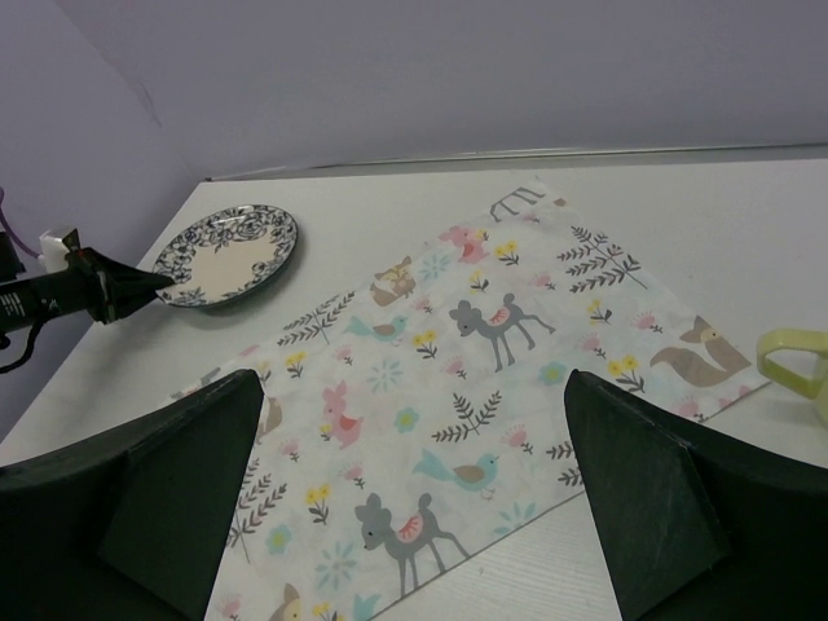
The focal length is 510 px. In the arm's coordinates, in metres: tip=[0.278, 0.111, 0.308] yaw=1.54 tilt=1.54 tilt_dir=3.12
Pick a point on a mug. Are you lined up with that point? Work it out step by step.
Mug: pixel (811, 387)
Going straight down, the gripper lands at: (551, 584)
Offset right in the image ≈ 0.205 m
Offset up in the image ≈ 0.105 m
Image right, in the arm's axes = (cos(yaw), sin(yaw)) = (cos(1.54), sin(1.54)) = (0.031, 1.000)
Image up, in the arm's axes = (-sin(yaw), cos(yaw)) = (-1.000, 0.031)
Move = offset right × image right + offset up × image up = 0.205 × (0.031, 1.000) + 0.105 × (-1.000, 0.031) = (-0.099, 0.208) m
New position = tip + move = (0.278, 0.111) + (-0.099, 0.208) = (0.179, 0.319) m
Distance to move = √((-0.099)² + 0.208²) = 0.230 m
Lined up (within 0.02 m)? 0.230 ≥ 0.02, so no
